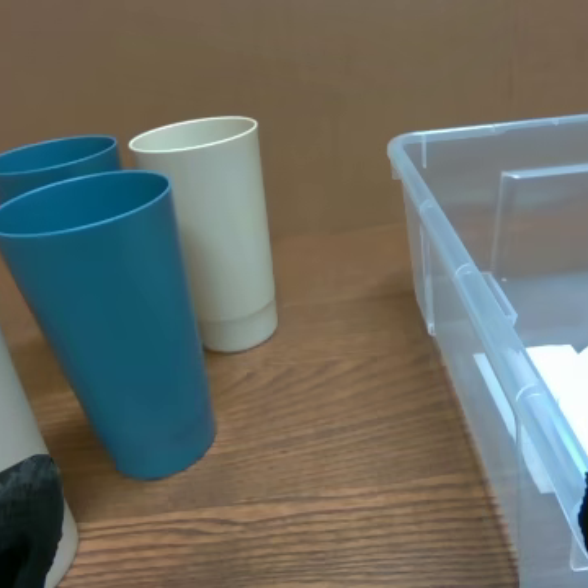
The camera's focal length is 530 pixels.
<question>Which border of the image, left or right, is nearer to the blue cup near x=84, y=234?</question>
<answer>Left</answer>
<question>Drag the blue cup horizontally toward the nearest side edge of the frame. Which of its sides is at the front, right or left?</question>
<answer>Left</answer>
